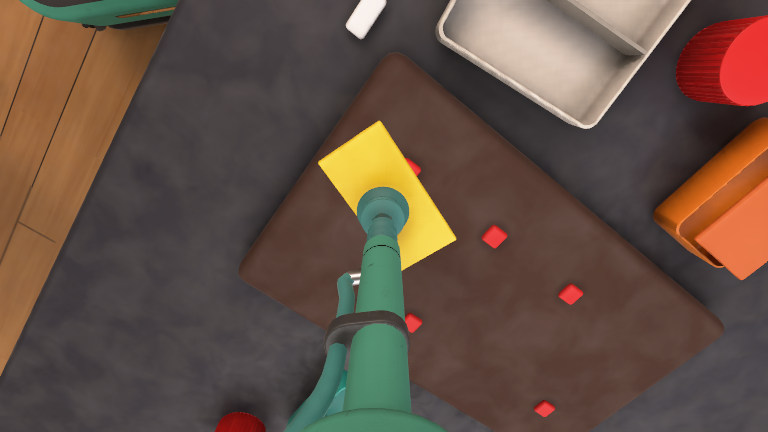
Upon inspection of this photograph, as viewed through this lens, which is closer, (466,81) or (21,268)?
(466,81)

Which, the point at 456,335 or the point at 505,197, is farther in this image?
the point at 456,335

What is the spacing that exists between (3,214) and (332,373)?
1573mm

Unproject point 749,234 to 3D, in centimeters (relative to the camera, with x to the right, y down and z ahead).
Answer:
(29.6, 1.5, 30.0)

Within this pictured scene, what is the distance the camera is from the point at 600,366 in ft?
1.285

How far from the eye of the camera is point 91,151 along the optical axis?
1.075 meters

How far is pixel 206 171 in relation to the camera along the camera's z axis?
1.137ft

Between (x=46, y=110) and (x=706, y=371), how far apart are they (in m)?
1.525

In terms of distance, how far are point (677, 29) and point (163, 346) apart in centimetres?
58.8

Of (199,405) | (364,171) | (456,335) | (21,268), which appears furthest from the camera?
(21,268)

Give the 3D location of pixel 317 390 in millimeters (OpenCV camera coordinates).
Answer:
(-18, 48, 102)

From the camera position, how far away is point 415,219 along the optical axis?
232 millimetres

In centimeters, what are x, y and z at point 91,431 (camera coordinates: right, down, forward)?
(-38.0, 28.0, 48.0)

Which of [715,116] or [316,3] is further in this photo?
[715,116]

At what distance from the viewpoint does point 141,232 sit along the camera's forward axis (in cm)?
37.1

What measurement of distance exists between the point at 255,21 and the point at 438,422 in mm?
481

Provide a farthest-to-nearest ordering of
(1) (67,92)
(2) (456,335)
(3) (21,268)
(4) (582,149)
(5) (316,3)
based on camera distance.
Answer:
(3) (21,268) → (1) (67,92) → (2) (456,335) → (4) (582,149) → (5) (316,3)

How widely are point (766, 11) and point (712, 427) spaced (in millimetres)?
470

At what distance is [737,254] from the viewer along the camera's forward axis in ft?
1.006

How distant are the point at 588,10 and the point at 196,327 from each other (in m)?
0.475

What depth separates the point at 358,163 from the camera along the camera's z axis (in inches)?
8.63

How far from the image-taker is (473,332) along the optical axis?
37.7 centimetres

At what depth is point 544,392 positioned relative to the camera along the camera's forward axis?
0.406 meters
